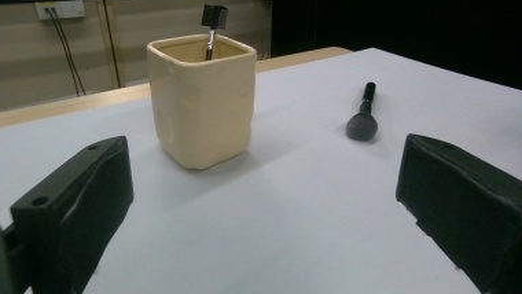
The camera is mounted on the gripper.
From the beige cup seen at (203, 89) to the makeup brush seen at (213, 21): what is the 3D move in camera-relative left/right, up/down and forward/back? [inches]

0.1 inches to the right, 3.1 inches up, 2.5 inches forward

Is the width of the beige cup greater than 6 inches? Return a boolean.

false

